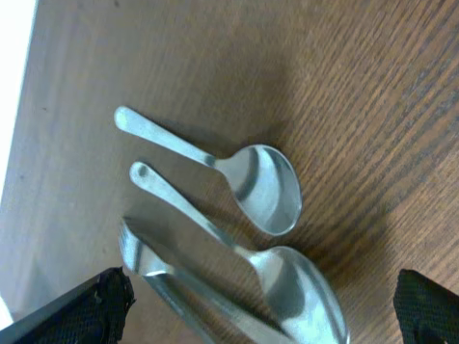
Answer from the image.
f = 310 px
Q1. Left or right: where is the metal utensil handle seen at [145, 176] relative to the jaws?
A1. Left.

Q2. I want to know how far the metal utensil handle seen at [145, 176] is from the camera.
A2. 9.3 inches.

